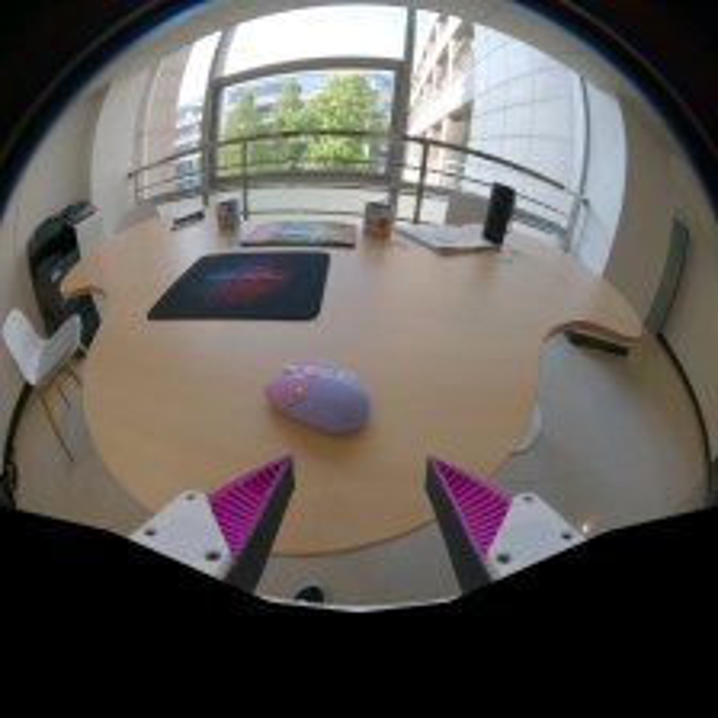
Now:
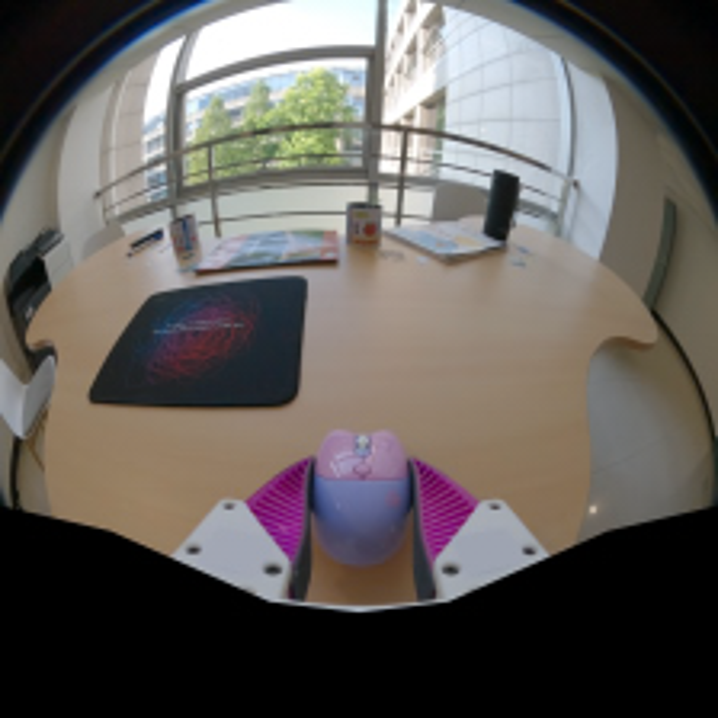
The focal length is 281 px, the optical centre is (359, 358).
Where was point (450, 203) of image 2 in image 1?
[461, 212]
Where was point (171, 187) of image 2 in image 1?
[204, 176]
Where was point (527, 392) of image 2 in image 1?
[485, 335]
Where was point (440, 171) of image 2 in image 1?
[462, 184]
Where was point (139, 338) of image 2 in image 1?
[195, 281]
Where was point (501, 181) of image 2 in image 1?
[499, 190]
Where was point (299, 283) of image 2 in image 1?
[324, 256]
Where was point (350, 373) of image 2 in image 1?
[356, 308]
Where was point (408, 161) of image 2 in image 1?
[428, 172]
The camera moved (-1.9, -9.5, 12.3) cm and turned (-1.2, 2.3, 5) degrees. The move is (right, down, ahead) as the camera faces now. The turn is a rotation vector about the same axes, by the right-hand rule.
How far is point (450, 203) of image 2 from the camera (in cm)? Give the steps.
In image 1: (461, 212)
Lens distortion: too large to triangulate
Depth ≈ 126.4 cm
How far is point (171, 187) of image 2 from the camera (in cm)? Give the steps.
In image 1: (204, 176)
Lens distortion: too large to triangulate
Depth ≈ 145.0 cm
